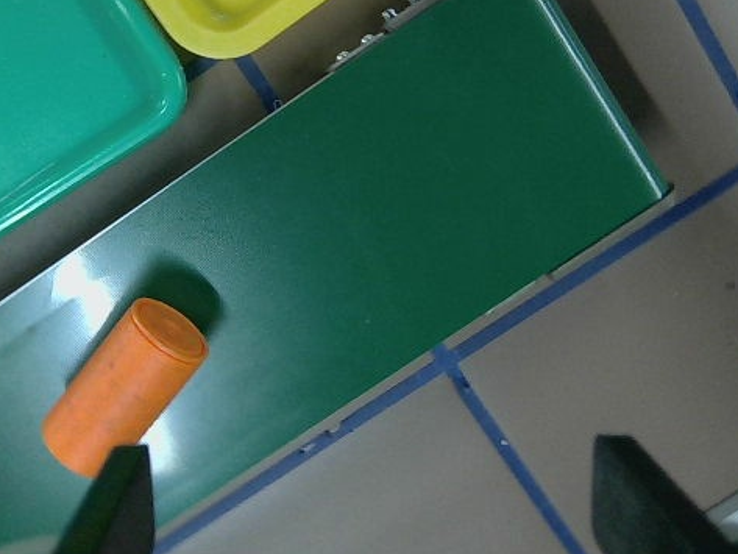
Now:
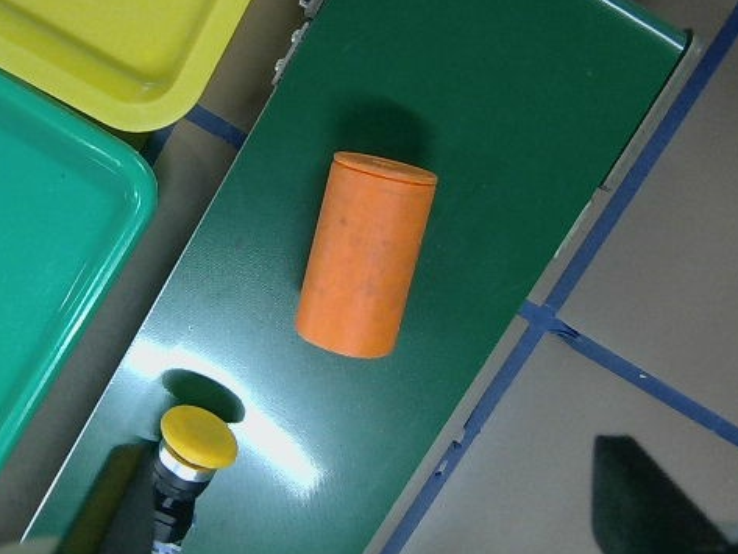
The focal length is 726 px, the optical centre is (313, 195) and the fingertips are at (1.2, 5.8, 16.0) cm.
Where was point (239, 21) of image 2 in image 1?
[323, 1]
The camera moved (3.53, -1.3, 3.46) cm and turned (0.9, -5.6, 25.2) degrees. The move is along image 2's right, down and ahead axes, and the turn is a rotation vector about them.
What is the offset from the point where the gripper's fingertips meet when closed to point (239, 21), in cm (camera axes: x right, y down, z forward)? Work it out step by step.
In image 1: (323, 1)
Lens distortion: small
Corrected for the turn = (323, 1) rotated by (-0.9, 5.6, -25.2) degrees = (311, 12)
Shift in x = 311 − 239 = 72 px
Pixels from centre = 311 − 313 = -2 px
Depth = (focal length × move right − pixels from centre × move ahead) / shift = (726 × 3.53 − (-2) × 3.46) / 72 = (2562.78 − (-6.92)) / 72 = 2569.7 / 72 = 35.7 cm
Right of the camera = (x − centre x) × depth / focal length = (239 − 313) × 35.7 / 726 = -3.6 cm
Down from the camera = (y − centre y) × depth / focal length = (21 − 195) × 35.7 / 726 = -8.6 cm
From the fingertips = (right, down, depth) − fingertips = (-3.6, -8.6, 35.7) − (1.2, 5.8, 16.0) = (-4.8, -14.4, 19.7) cm
If I closed now, would that point be between the fingertips? no
